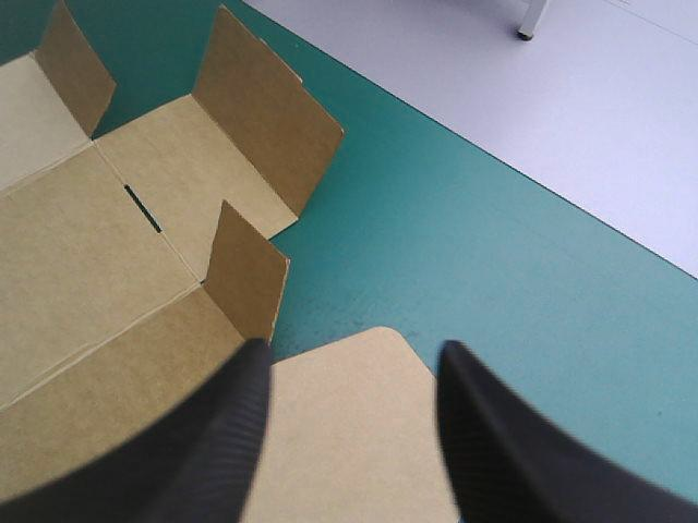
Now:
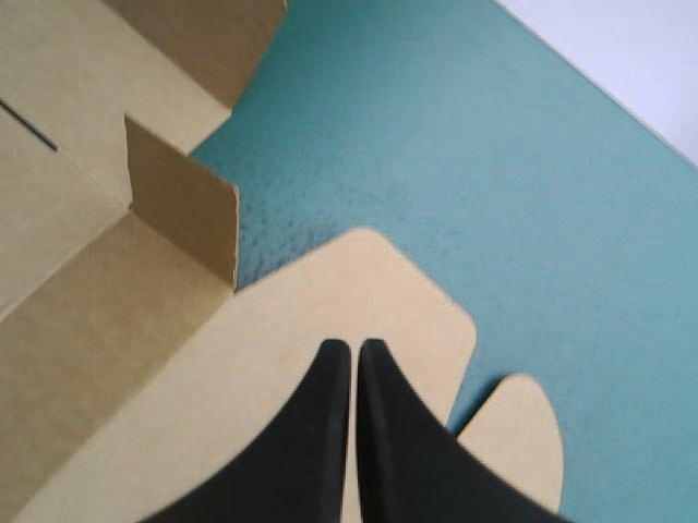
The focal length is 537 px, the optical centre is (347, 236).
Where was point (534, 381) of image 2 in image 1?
hidden
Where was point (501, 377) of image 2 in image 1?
hidden
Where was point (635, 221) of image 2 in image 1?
[604, 321]
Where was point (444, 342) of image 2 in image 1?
[403, 449]
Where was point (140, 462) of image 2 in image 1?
out of view
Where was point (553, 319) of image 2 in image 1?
hidden
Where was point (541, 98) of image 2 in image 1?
[496, 212]
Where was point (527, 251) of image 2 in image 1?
[488, 354]
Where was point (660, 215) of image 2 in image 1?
[632, 313]
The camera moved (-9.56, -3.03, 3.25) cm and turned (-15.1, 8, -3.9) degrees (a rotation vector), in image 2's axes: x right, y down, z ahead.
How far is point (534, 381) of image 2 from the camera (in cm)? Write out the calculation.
In image 1: hidden, so can't triangulate
Depth by eye ≈ 40.8 cm
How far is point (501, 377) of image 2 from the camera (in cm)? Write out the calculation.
In image 1: hidden, so can't triangulate
Depth by eye ≈ 40.4 cm
